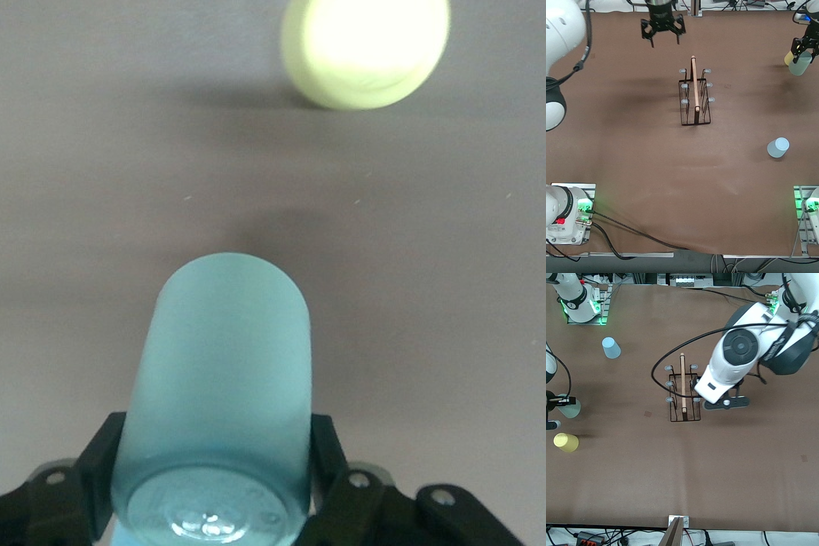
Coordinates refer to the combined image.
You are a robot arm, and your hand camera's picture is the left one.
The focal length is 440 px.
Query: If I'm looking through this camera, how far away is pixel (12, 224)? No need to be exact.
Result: 29cm
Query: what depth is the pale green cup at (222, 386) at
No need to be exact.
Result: 12cm
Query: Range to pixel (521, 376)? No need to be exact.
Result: 34cm
